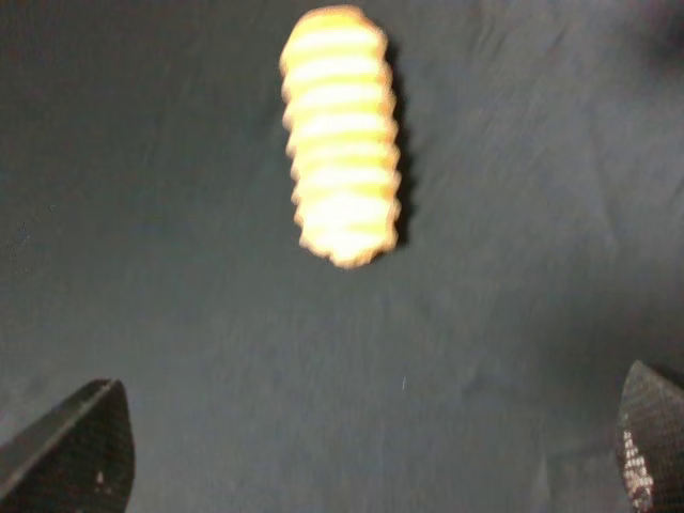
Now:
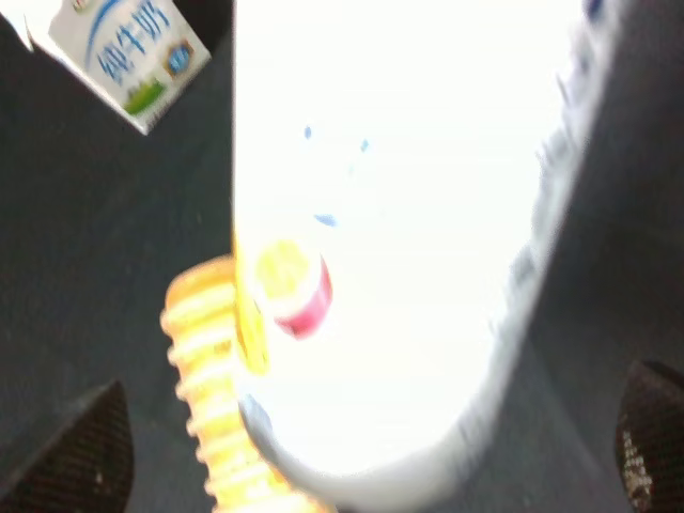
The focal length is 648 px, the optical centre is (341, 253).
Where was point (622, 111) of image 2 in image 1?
out of view
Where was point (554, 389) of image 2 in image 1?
[600, 193]
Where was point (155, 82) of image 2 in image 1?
out of view
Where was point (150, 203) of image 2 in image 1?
out of view
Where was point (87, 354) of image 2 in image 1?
[204, 88]
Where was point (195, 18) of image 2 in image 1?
out of view
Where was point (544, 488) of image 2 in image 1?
[570, 267]
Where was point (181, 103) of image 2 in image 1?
out of view
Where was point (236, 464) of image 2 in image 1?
[328, 181]
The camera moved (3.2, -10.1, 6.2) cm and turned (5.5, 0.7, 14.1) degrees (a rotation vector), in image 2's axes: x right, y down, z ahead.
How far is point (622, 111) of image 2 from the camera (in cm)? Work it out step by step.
Match in image 1: out of view, so can't triangulate
Depth by eye ~ 35.2 cm
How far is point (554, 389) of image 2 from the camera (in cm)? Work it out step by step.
Match in image 1: (600, 193)
Lens distortion: small
Corrected for the turn = (600, 193) rotated by (-5.5, -0.7, -14.1) degrees = (574, 195)
Shift in y = 195 - 389 = -194 px
Pixels from centre = 195 - 253 = -58 px
Depth = (focal length * move down - pixels from centre * move ahead) / shift = (648 * (-10.1) - (-58) * 6.2) / (-194) = (-6544.8 - (-359.6)) / (-194) = -6185.2 / (-194) = 31.9 cm
